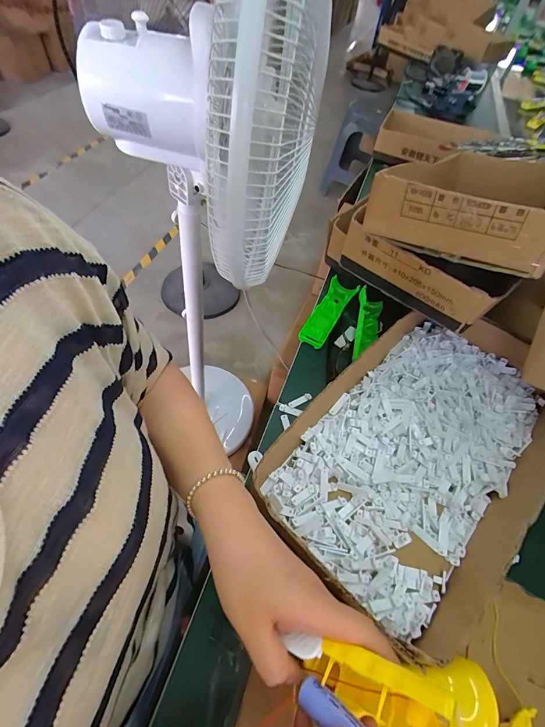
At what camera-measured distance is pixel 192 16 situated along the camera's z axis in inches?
13.06

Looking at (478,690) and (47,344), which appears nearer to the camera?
(47,344)

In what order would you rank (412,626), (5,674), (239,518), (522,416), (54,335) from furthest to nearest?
(522,416)
(412,626)
(239,518)
(54,335)
(5,674)

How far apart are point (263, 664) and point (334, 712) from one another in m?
0.048

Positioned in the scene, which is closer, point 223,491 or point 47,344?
point 47,344

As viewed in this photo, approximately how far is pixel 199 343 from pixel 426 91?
4.602 ft

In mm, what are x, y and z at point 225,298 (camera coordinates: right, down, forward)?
(-209, -290, 1512)

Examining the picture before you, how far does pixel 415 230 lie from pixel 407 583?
0.393 m

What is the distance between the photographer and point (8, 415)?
0.165 m

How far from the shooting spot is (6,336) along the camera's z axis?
0.173m

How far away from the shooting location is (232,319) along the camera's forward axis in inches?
58.47

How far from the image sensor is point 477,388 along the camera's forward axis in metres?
0.491

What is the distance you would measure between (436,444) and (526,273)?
21.9cm

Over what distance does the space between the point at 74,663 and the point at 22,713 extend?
27mm

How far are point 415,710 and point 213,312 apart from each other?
55.56 inches

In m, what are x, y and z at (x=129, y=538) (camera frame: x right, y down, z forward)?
(-0.090, 0.111, 0.213)

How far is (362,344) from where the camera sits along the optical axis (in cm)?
53.5

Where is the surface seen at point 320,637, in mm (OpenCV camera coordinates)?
(32, 182, 225)

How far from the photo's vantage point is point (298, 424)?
389 mm

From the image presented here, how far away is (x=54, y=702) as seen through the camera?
168mm

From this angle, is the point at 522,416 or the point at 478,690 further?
the point at 522,416

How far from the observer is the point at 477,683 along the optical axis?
0.286 m

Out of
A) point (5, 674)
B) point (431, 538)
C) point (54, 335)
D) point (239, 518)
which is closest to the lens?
point (5, 674)
